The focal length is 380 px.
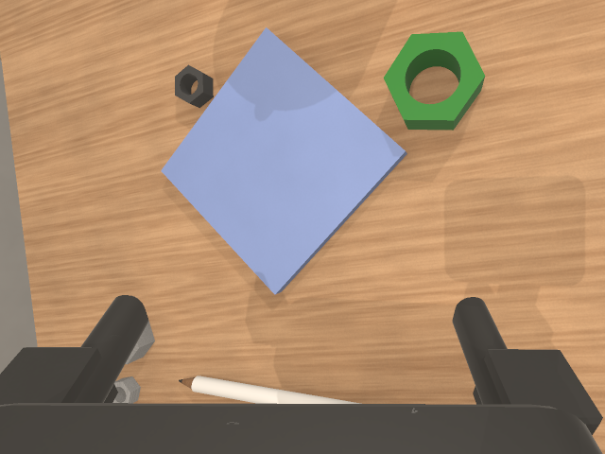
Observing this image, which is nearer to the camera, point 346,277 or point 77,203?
point 346,277

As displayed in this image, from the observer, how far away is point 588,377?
0.531 feet

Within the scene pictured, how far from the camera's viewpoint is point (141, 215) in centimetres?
25.3

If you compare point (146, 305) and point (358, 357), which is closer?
point (358, 357)

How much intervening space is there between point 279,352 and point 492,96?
0.579 ft

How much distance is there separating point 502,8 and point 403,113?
0.070m

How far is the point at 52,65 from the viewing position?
0.912 ft

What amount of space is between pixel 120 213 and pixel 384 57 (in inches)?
7.56

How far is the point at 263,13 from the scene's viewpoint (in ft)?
0.713

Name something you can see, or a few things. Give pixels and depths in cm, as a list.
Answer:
- nut [426, 57]: 17.2 cm
- pen [253, 392]: 21.7 cm
- tile [280, 161]: 20.7 cm

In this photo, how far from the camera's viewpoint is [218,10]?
0.228m

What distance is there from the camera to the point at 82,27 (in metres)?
0.267

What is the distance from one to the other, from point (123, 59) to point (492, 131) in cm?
23.1

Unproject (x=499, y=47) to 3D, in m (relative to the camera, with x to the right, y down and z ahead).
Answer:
(0.094, -0.085, 0.172)

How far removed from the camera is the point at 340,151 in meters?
0.194

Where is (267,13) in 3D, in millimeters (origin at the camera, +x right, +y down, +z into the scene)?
(-19, -121, 216)

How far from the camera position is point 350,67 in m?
0.199
